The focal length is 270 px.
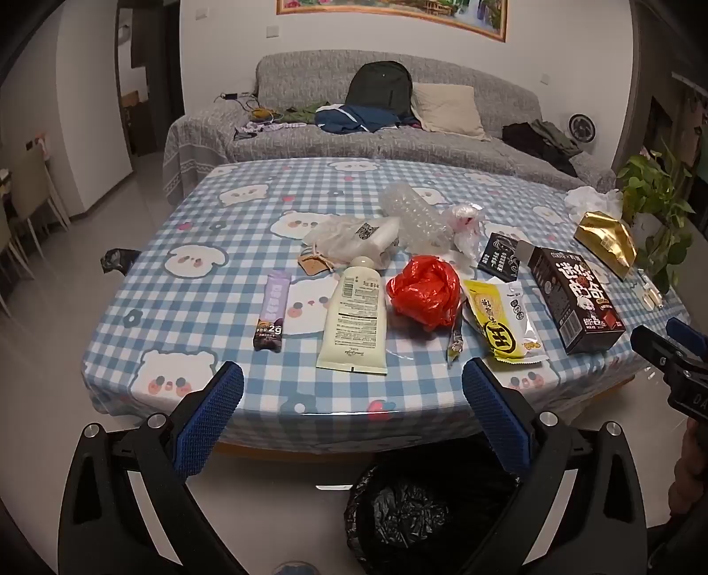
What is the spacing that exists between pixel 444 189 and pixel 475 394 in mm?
520

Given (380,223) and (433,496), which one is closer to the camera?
(380,223)

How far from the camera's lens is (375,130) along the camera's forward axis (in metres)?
1.11

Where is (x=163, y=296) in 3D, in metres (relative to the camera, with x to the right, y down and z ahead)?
(-0.233, 0.007, 0.279)

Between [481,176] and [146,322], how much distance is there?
76.8 cm

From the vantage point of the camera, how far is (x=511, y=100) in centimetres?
127.6

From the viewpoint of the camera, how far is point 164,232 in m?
0.38

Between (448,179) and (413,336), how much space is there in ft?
1.52

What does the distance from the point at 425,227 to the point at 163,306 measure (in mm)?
343

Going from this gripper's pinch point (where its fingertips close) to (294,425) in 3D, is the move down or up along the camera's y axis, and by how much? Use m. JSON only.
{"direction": "down", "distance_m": 0.080}

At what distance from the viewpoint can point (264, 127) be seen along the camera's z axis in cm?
108.1

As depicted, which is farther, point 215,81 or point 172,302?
point 215,81

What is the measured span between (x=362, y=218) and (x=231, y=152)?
0.89 metres

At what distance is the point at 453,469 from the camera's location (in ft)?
1.34

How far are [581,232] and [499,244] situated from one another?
269 millimetres

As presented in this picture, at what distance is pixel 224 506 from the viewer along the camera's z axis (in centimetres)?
44.2

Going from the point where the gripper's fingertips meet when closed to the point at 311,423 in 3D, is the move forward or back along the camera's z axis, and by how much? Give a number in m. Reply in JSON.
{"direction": "forward", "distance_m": 0.075}

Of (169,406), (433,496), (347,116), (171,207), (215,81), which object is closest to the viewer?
(169,406)

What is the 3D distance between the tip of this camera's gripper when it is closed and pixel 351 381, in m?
0.10

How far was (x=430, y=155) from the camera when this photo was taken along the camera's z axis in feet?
3.28

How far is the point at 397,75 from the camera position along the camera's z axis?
1.18m

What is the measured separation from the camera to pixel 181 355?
22.6 cm

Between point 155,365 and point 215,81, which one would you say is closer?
point 155,365

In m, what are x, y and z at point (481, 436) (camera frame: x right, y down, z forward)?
(0.207, 0.233, 0.355)

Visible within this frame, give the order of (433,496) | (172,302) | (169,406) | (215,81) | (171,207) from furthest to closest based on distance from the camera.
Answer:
(215,81) > (171,207) > (433,496) > (172,302) > (169,406)

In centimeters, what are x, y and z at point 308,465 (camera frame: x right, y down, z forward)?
(-10.3, 41.6, 54.7)

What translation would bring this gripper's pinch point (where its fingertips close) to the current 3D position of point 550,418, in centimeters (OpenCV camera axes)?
(6.1, 0.5, -7.0)
